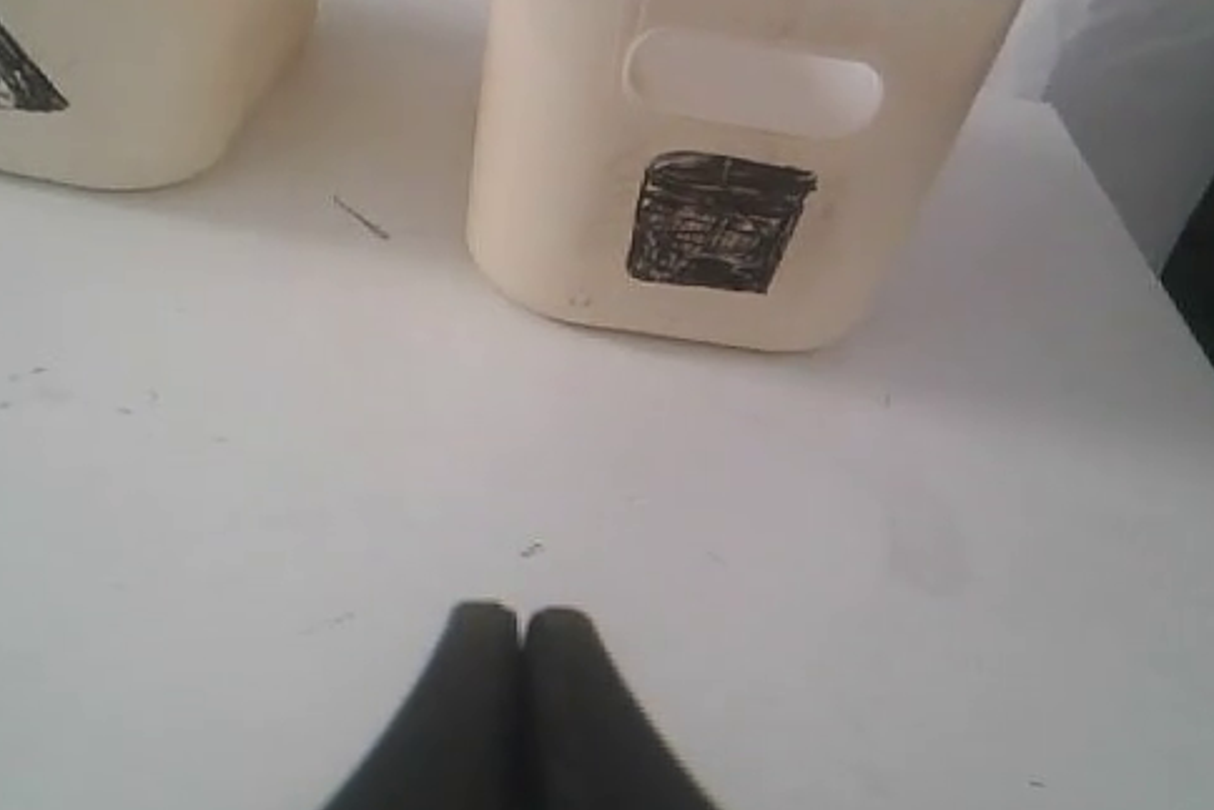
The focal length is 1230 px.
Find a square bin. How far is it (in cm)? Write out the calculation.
Location: (726, 186)
Opposite edges: (492, 8), (921, 198)
Size in pixels = √((921 − 492)² + (198 − 8)²) = 469 px
Physical size ≈ 15.4 cm
Distance = focal length × physical size ÷ size in pixels = 1230 × 15.4 ÷ 469 = 40.4 cm
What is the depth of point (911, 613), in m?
0.368
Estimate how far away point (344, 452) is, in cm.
39.0
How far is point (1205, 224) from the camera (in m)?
0.830
